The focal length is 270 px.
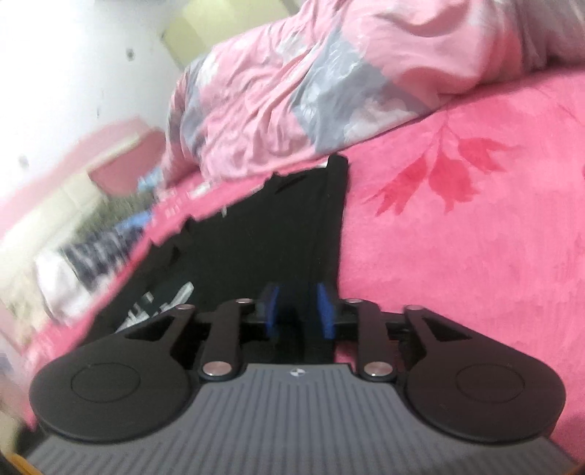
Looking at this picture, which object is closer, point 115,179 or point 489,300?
point 489,300

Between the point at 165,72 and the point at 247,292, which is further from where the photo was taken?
the point at 165,72

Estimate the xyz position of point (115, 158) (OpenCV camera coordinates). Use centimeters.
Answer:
(-102.8, -36.8, 126.2)

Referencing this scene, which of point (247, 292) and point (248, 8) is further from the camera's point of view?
point (248, 8)

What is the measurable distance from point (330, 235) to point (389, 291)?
72 mm

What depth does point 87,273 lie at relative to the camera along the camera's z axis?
49.7 cm

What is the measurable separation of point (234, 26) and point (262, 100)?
1741mm

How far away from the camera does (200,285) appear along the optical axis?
24.5 centimetres

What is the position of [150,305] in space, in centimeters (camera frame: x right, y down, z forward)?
(-17.6, 9.8, 28.4)

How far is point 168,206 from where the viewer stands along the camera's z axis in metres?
0.797

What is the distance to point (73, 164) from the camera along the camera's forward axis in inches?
42.93

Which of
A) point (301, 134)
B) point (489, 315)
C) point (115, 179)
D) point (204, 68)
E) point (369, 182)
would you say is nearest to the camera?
point (489, 315)

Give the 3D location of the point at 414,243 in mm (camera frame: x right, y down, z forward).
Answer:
(71, 12, 155)

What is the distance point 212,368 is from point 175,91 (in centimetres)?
103.8

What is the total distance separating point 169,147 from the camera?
101.8 centimetres

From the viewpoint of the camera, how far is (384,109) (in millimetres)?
294

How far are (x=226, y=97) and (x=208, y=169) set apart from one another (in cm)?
23.4

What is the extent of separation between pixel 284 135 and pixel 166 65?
2195 mm

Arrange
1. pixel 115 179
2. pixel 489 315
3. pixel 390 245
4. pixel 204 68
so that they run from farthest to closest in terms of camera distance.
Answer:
1. pixel 115 179
2. pixel 204 68
3. pixel 390 245
4. pixel 489 315

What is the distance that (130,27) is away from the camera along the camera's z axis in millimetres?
1528

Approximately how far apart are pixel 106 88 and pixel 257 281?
199.8 cm

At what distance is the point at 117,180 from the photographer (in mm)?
1213

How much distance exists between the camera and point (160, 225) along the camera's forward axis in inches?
24.98
